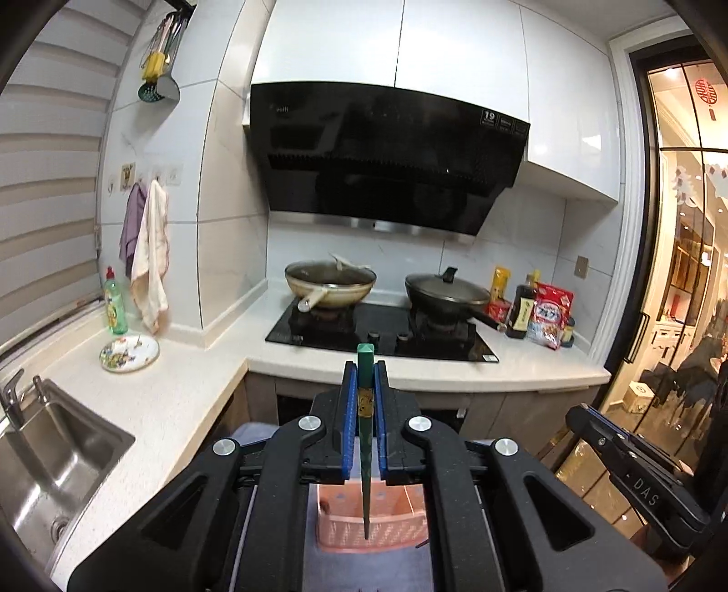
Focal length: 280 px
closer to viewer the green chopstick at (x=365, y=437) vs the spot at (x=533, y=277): the green chopstick at (x=365, y=437)
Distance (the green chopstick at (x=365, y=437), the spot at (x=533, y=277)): 114 cm
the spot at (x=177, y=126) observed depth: 53 cm
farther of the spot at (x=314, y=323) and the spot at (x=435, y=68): the spot at (x=314, y=323)
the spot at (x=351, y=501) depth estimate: 33 cm
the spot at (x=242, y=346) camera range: 76 cm
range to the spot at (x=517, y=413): 80 cm
